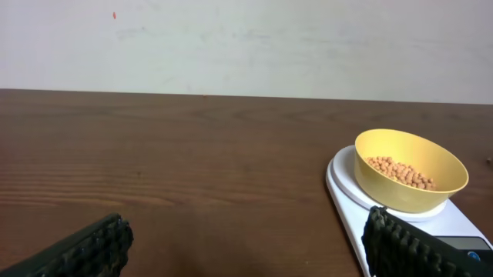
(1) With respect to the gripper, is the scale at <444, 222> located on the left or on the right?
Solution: right
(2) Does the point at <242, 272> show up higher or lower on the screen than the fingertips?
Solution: lower
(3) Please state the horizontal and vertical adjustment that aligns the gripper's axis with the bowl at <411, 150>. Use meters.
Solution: 0.220 right, 0.089 down
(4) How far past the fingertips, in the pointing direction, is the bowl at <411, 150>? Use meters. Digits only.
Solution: 0.224
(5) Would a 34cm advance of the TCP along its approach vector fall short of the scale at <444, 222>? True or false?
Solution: false
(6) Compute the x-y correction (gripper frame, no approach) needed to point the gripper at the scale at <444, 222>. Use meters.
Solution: 0.228 right, 0.142 down
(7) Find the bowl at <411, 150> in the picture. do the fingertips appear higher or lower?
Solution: lower
